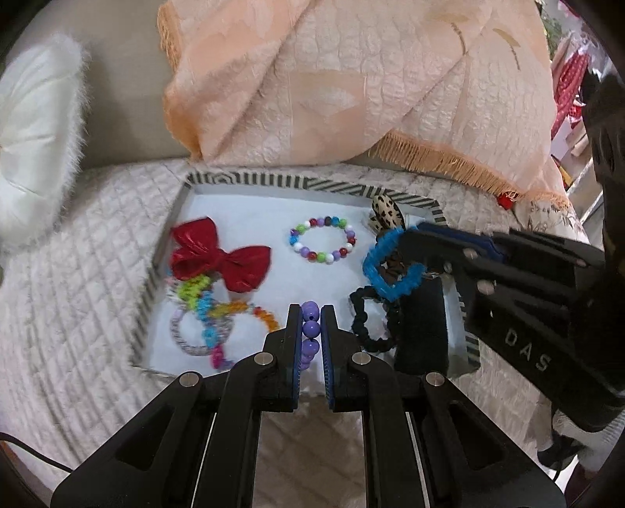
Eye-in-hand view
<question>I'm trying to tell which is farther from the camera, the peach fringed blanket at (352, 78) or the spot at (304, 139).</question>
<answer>spot at (304, 139)</answer>
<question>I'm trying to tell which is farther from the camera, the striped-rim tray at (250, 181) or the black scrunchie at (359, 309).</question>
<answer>striped-rim tray</answer>
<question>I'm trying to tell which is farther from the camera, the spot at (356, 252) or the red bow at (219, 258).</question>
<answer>spot at (356, 252)</answer>
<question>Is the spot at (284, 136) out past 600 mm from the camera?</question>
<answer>no</answer>
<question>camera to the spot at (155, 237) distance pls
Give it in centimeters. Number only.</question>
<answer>24.8</answer>
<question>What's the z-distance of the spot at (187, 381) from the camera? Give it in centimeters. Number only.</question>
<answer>6.5</answer>
